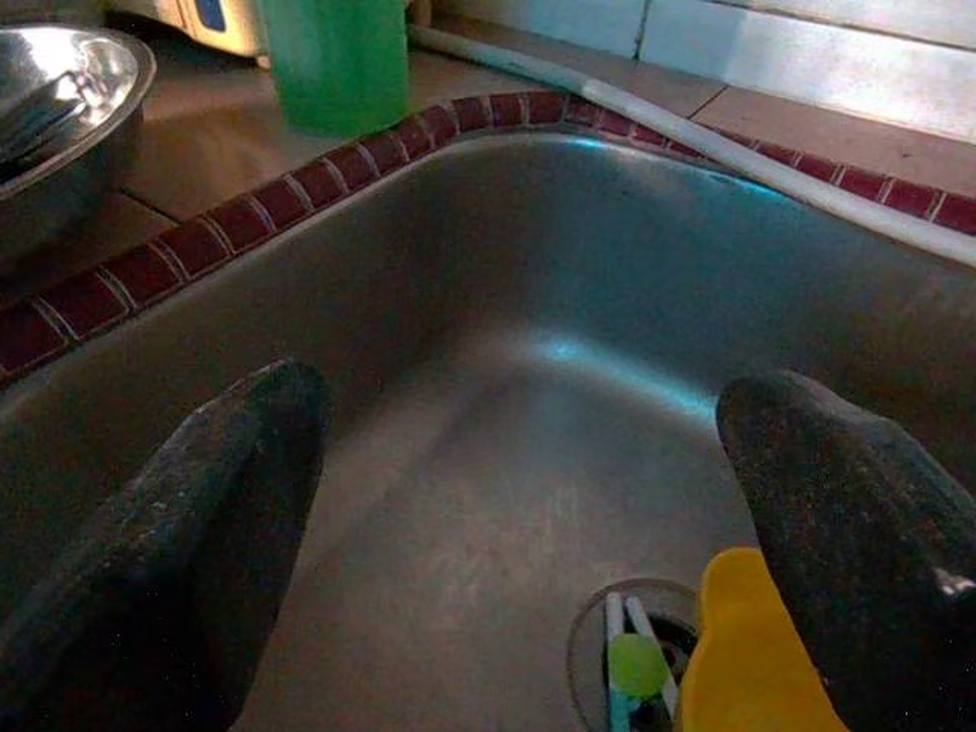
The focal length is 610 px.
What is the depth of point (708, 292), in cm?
30.5
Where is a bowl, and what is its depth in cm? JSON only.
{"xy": [63, 69], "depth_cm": 24.1}
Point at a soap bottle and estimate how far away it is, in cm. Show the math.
Position in the image: (337, 49)
Endpoints: (272, 67), (406, 67)
Span in pixels = 406 - 272 = 134 px
Actual span ≈ 5.9 cm
Distance from the camera = focal length · actual span / span in pixels = 610 · 5.9 / 134 = 26.9 cm
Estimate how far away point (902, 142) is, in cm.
29.1
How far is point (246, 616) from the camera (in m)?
0.068
